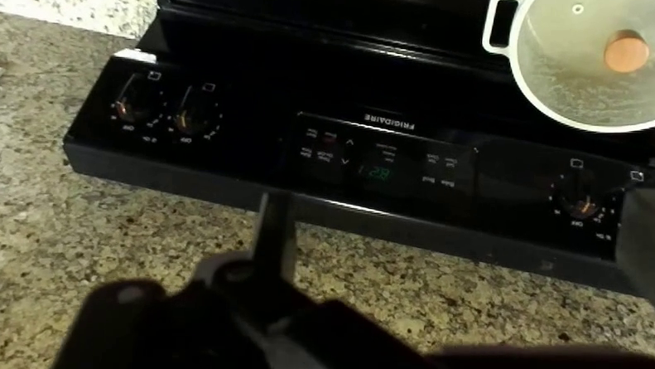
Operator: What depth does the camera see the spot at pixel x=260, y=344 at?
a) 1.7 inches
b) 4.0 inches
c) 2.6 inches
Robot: b
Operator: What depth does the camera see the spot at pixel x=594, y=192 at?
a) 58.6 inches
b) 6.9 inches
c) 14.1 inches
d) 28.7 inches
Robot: d
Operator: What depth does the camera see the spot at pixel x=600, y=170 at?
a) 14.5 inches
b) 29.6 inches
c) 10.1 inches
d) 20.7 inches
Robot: b
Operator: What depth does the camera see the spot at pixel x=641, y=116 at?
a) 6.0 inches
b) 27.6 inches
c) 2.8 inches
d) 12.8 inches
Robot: b
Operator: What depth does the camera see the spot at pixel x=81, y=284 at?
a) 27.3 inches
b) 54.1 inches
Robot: a
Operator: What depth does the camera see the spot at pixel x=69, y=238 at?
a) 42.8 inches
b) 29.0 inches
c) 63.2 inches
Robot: b
